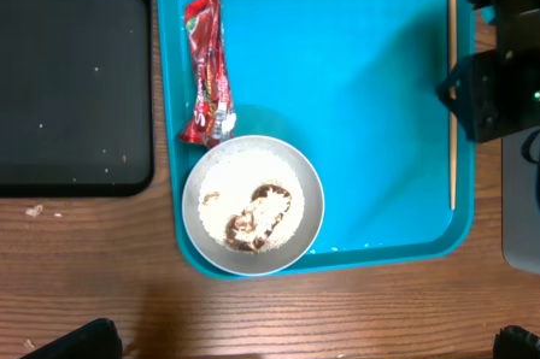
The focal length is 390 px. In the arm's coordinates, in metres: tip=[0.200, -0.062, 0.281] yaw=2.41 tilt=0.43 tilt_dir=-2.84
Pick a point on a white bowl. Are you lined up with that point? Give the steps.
White bowl: at (236, 262)
Spot straight below the gripper: (239, 213)
Offset right in the picture ≈ -0.003 m
Offset up in the picture ≈ -0.042 m
Picture right, in the arm's axes = (cos(yaw), sin(yaw)) = (cos(2.41), sin(2.41)) = (-0.744, 0.668)
Picture up, in the arm's axes = (-sin(yaw), cos(yaw)) = (-0.668, -0.744)
Move = offset right × picture right + offset up × picture up = -0.003 × (-0.744, 0.668) + (-0.042) × (-0.668, -0.744) = (0.030, 0.029) m
Target = tip + move = (0.200, -0.062) + (0.030, 0.029) = (0.230, -0.033) m
Length of the move = √(0.030² + 0.029²) = 0.042 m
Lined up (within 0.02 m)? 0.042 ≥ 0.02, so no
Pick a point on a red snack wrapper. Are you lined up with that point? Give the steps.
Red snack wrapper: at (209, 128)
Spot straight below the gripper: (239, 213)
Offset right in the picture ≈ -0.025 m
Offset up in the picture ≈ 0.074 m
Picture right, in the arm's axes = (cos(yaw), sin(yaw)) = (cos(2.41), sin(2.41)) = (-0.744, 0.668)
Picture up, in the arm's axes = (-sin(yaw), cos(yaw)) = (-0.668, -0.744)
Move = offset right × picture right + offset up × picture up = -0.025 × (-0.744, 0.668) + 0.074 × (-0.668, -0.744) = (-0.031, -0.072) m
Target = tip + move = (0.200, -0.062) + (-0.031, -0.072) = (0.169, -0.134) m
Length of the move = √((-0.031)² + (-0.072)²) = 0.078 m
Lined up (within 0.02 m)? 0.078 ≥ 0.02, so no
